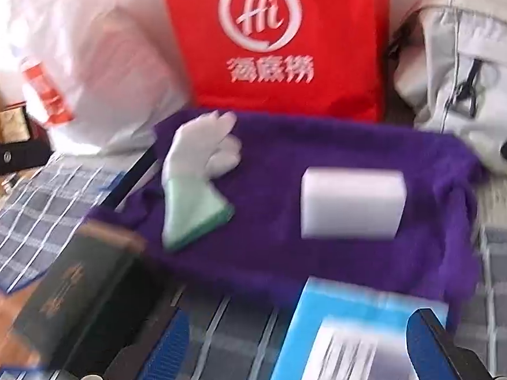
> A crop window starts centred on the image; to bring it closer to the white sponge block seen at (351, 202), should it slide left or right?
right
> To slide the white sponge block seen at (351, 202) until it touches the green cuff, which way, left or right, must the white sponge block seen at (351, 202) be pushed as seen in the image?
left
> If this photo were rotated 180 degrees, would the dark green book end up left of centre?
no
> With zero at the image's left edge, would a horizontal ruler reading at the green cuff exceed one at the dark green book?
yes
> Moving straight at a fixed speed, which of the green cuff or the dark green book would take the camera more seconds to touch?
the green cuff
